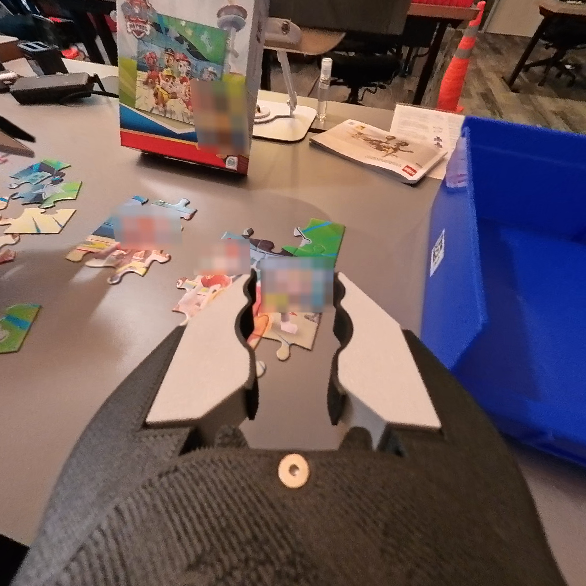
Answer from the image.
Is the blue bin at pixel <516, 288> or is the surface at <501, 79> the farther one from the camera?
the surface at <501, 79>
Please tell me whether the surface at <286, 423> or the surface at <217, 393> is farther from the camera.
the surface at <286, 423>
What's the depth to the surface at <395, 12>? Report lengths in cm.
about 29.9 cm
Depth-wise, how much farther is the surface at <185, 6> than the surface at <460, 201>? Report lengths in cm.
about 9.8 cm
Say the depth of the surface at <94, 203>. Report lengths in cm.
about 32.3 cm
Quick check: how far is the blue bin at pixel <516, 288> from the surface at <185, 6>? Report lengths in cm.
about 48.9 cm
